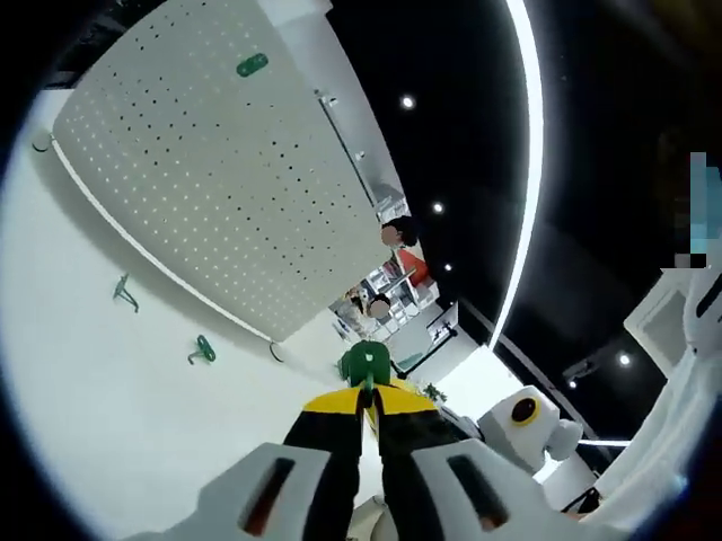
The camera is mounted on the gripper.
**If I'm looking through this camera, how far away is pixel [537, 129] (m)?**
1.049

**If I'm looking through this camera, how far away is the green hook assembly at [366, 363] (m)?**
0.134

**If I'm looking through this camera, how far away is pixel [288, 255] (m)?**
0.429

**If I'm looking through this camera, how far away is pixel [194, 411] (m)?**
0.193

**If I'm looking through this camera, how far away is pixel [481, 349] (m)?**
5.091

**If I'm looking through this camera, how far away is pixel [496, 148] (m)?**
2.038

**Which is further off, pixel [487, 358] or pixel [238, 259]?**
pixel [487, 358]

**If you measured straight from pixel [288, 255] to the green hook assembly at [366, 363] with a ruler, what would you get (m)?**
0.341

